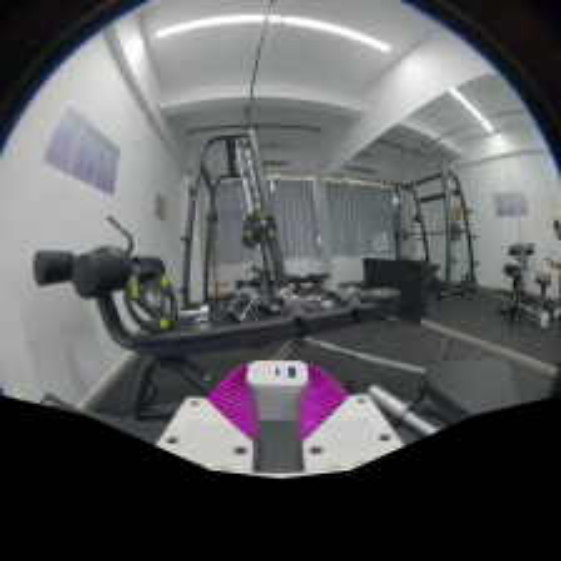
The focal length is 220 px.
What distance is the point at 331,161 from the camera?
3686mm

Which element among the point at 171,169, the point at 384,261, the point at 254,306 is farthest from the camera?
the point at 171,169

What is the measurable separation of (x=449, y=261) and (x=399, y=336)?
2.078 meters

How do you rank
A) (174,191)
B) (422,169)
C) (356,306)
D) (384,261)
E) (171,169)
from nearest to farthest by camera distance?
(356,306)
(384,261)
(171,169)
(174,191)
(422,169)

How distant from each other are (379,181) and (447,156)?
2052mm

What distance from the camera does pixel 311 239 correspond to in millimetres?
4656

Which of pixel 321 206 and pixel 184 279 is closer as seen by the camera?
pixel 184 279

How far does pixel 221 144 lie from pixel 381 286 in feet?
12.822

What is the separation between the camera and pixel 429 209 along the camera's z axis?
4.180 meters

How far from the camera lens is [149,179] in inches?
80.64

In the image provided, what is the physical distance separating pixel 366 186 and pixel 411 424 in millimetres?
5509

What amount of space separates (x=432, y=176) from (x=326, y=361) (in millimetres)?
4045

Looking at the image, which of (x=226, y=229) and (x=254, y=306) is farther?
(x=226, y=229)

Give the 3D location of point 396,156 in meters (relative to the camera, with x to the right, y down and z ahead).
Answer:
(2.826, -2.997, 4.138)

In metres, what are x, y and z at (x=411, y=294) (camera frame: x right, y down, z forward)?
(1.441, 0.160, 2.096)

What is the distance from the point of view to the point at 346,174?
446.9cm

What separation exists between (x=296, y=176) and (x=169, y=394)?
4.602 m

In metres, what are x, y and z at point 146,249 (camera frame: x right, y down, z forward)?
(-1.514, -0.344, 2.122)

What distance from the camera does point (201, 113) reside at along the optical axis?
2.508 m

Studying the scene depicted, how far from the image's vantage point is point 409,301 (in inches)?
84.41

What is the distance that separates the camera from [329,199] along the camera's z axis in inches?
182.49

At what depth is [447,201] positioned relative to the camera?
8.962 feet

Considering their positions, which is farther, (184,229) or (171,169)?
(184,229)
